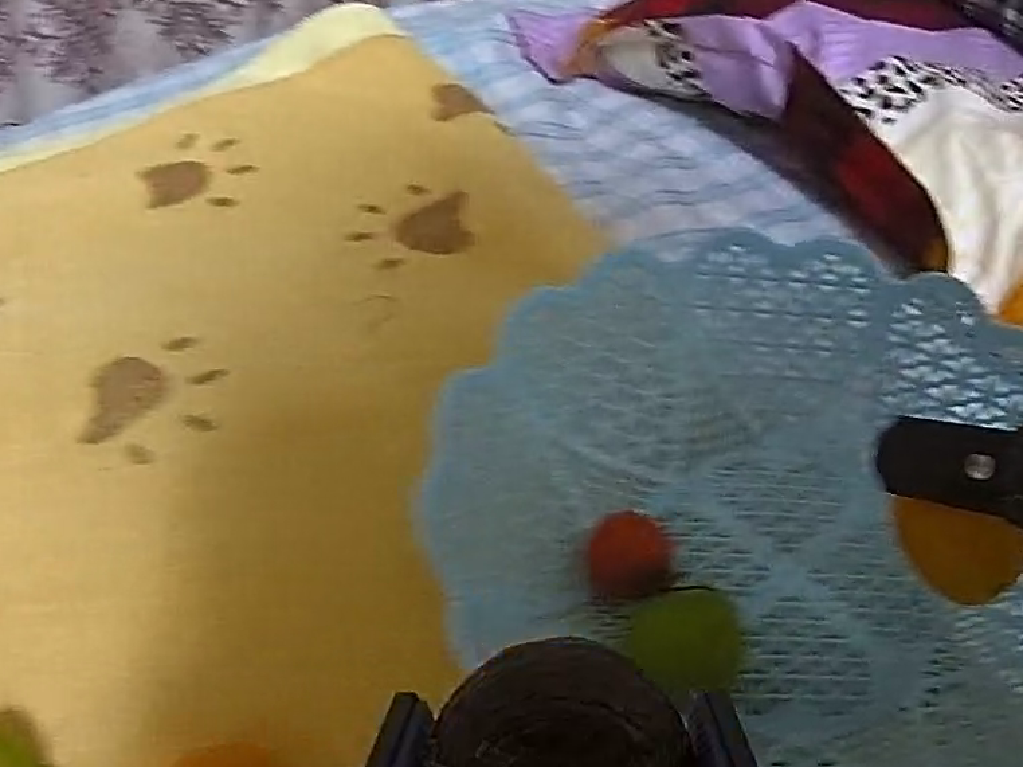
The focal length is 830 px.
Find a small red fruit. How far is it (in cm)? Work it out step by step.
Pixel: (626, 552)
Edge pixels: (586, 565), (674, 546)
Size in pixels = sqrt((674 - 586)**2 + (565 - 546)**2) = 90 px
Actual size ~ 2.6 cm
Depth = focal length * actual size / size in pixels = 830 * 2.6 / 90 = 24.0 cm
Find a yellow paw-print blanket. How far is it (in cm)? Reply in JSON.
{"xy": [59, 452], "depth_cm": 25.6}
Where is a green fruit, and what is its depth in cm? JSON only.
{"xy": [684, 638], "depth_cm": 21.2}
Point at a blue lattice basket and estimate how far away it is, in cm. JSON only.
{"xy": [784, 366], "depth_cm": 28.4}
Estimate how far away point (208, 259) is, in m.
0.33
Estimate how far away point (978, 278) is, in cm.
34.3
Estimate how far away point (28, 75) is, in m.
0.57
